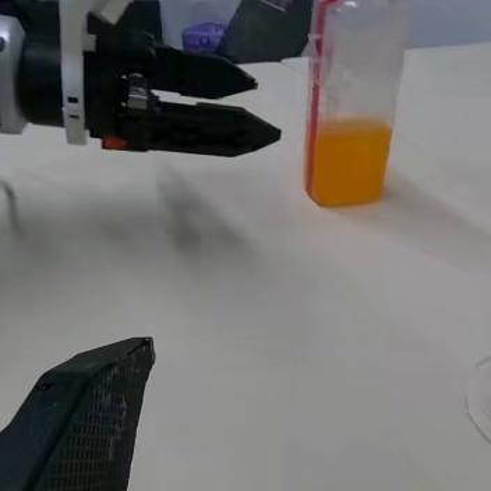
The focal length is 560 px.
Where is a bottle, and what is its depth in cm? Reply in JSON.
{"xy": [360, 25], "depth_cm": 33.6}
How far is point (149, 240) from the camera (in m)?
0.352
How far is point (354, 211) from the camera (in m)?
0.402
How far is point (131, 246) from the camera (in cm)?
34.5
